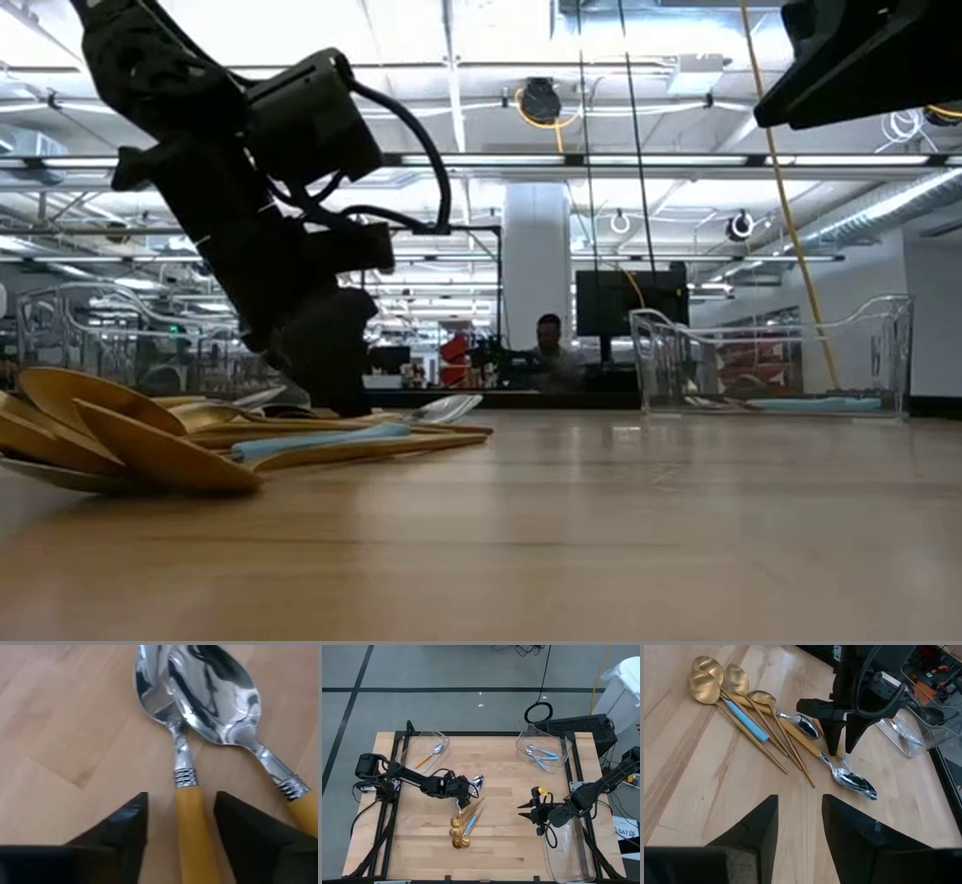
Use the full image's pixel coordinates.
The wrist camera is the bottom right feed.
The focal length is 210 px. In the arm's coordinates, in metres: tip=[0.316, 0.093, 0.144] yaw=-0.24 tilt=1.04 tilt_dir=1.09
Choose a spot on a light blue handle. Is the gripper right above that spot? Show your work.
Light blue handle: at (746, 720)
Where the gripper would land: (733, 863)
Offset right in the image ~ -0.010 m, after correcting for the viewing angle (in raw pixels, the point is right of the landing spot)
Offset up in the image ~ 0.204 m
Image right, in the arm's axes = (cos(yaw), sin(yaw)) = (cos(-0.24), sin(-0.24)) = (0.971, -0.238)
Image up, in the arm's axes = (-sin(yaw), cos(yaw)) = (0.238, 0.971)
Move = offset right * image right + offset up * image up = -0.010 * (0.971, -0.238) + 0.204 * (0.238, 0.971) = (0.039, 0.200) m
New position = tip + move = (0.316, 0.093) + (0.039, 0.200) = (0.355, 0.293) m
Length of the move = sqrt(0.039**2 + 0.200**2) = 0.204 m
Lined up (within 0.02 m)? 0.204 >= 0.02, so no
